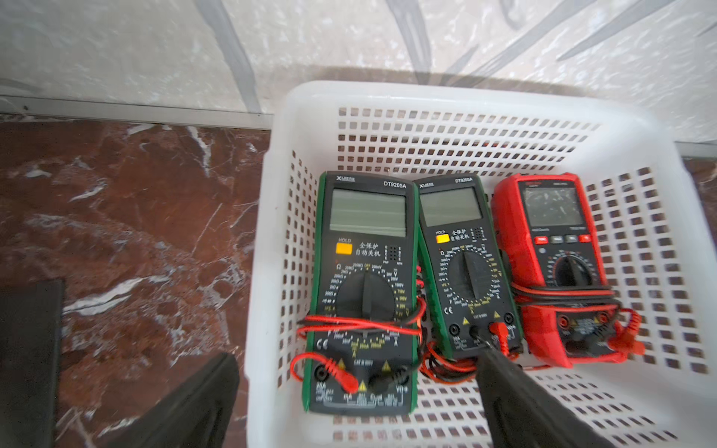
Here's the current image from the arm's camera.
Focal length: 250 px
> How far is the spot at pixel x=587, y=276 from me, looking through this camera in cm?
In camera coordinates, the spot at pixel x=587, y=276 has a depth of 23.6 cm.
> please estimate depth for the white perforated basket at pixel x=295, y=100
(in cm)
The distance between the lens and the white perforated basket at pixel x=295, y=100 is 19.9 cm.
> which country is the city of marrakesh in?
marrakesh is in morocco.
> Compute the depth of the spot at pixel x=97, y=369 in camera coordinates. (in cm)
The spot at pixel x=97, y=369 has a depth from the camera of 23.4 cm.
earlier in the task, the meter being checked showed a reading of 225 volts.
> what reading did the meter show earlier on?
it showed 225 volts.
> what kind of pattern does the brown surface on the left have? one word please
marbled
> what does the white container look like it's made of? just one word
plastic
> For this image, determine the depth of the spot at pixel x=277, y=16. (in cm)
The scene depth at the spot at pixel x=277, y=16 is 22.0 cm.
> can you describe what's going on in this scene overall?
a few handheld meters with screens and round dials are sitting side by side in a white plastic container, with red and black leads wrapped around them. the container rests on a dark reddish-brown surface against a pale wall with grey streaks. dark gripper fingers poke in from the bottom edge.
